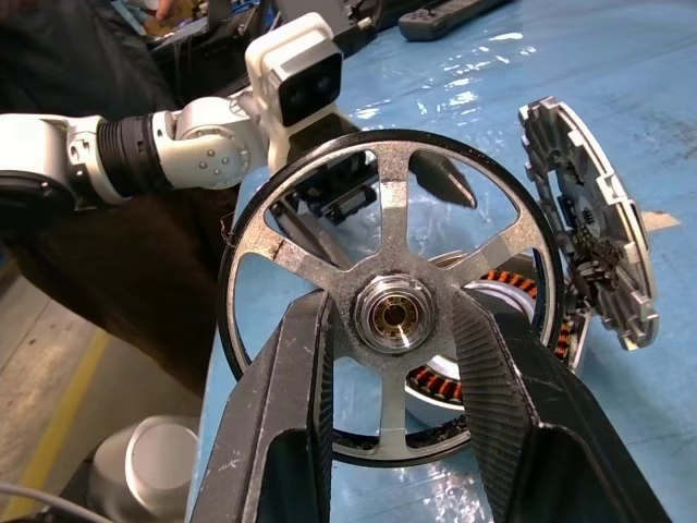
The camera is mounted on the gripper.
distance from camera to the housing at [389, 301]? Roughly is fine.
It's 10 cm away.
What's the 3D distance pixel [679, 276] to the housing at [389, 301]? Roughly is fine.
Around 23 cm.
Could you work out the distance between pixel [679, 292] and pixel [541, 158]? Roughly is fine.
14 cm
does pixel [682, 378] sit closer to the lens than pixel [679, 276] does
Answer yes or no.
yes
